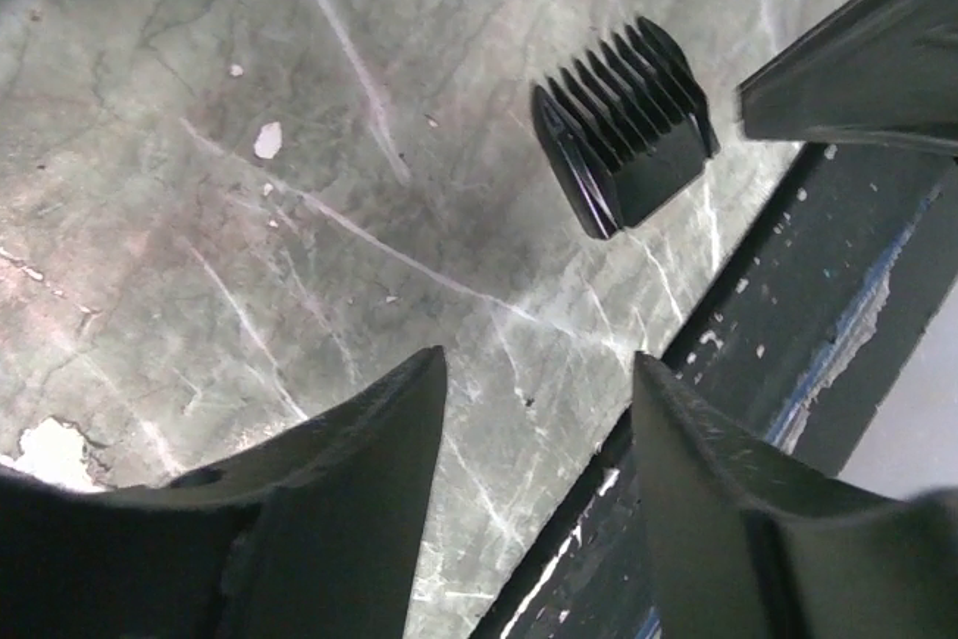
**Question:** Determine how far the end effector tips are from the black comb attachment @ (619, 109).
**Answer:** 7.5 centimeters.

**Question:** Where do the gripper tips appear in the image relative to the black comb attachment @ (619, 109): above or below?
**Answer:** Below.

